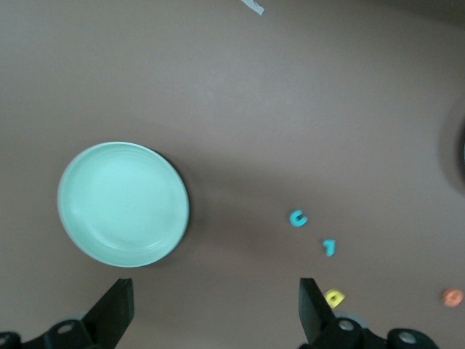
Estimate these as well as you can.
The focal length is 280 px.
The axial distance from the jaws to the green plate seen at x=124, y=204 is twenty-nine centimetres.
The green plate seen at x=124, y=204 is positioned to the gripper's left.
